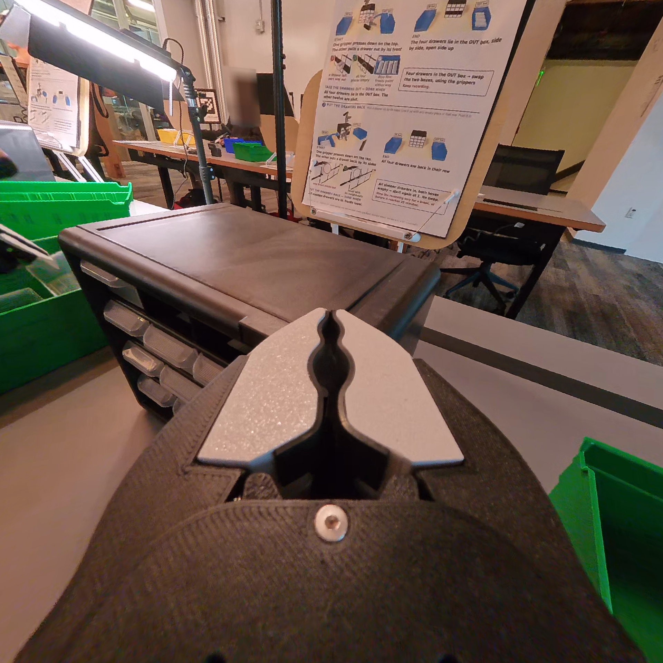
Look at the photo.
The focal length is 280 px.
### Given point (628, 202) and point (449, 348), return the one farther from the camera. Tell me briefly.
Point (628, 202), by depth.

### Checking: how far is point (551, 335) from my camera right now? Tell me briefly.
Close to 557 millimeters.

### Could you figure out which of point (387, 349) and point (361, 219) is farther away? Tell me briefly.
The more distant is point (361, 219).

### Depth of point (128, 54) from the viewer? Tell me briefly.
Approximately 611 millimeters.

